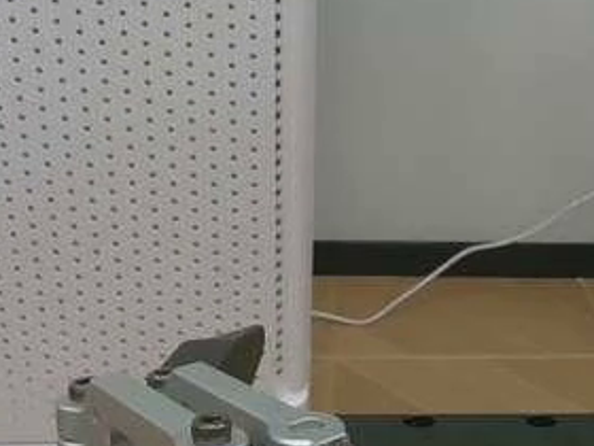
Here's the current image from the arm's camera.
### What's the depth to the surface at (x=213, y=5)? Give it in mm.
667 millimeters

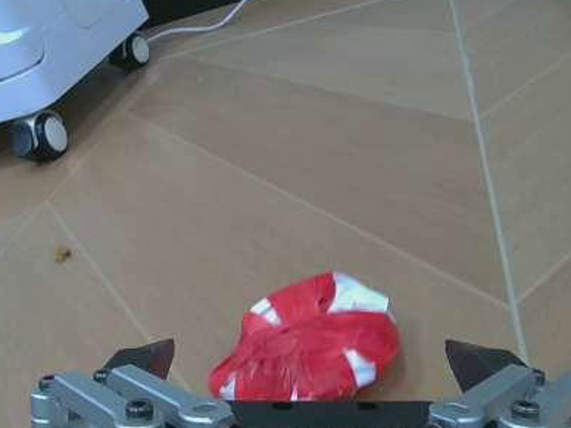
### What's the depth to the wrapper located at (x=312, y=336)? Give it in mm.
255 millimeters

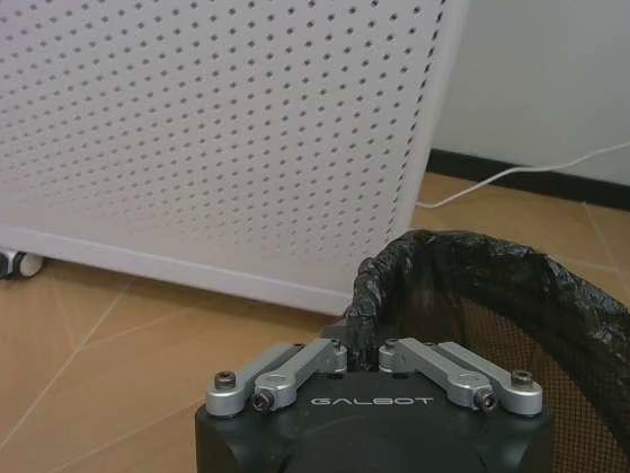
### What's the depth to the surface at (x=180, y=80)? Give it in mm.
427 millimeters

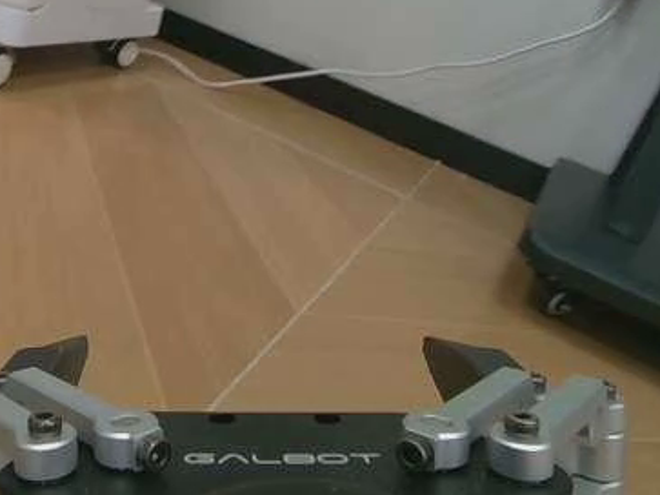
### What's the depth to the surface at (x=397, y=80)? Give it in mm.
1144 millimeters

